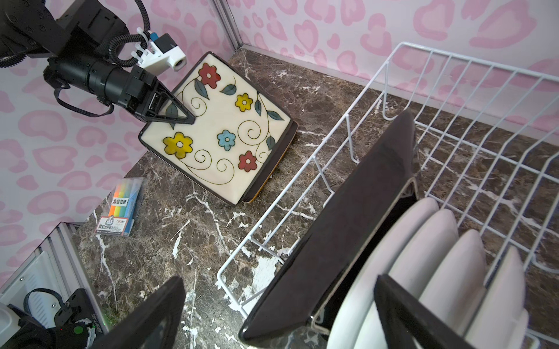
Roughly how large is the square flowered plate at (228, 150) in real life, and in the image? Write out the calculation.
Actual size ≈ 21.9 cm
Edges: (178, 98), (271, 172)
Apparent size = √((271 − 178)² + (172 − 98)²) = 119 px
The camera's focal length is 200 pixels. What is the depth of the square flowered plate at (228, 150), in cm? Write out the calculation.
Depth = focal length × actual size / apparent size = 200 × 21.9 / 119 = 36.8 cm
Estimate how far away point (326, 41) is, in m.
0.473
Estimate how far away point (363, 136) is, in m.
0.404
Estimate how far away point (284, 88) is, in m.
0.517
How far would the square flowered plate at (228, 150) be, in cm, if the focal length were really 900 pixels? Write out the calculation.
Depth = focal length × actual size / apparent size = 900 × 21.9 / 119 = 165.6 cm
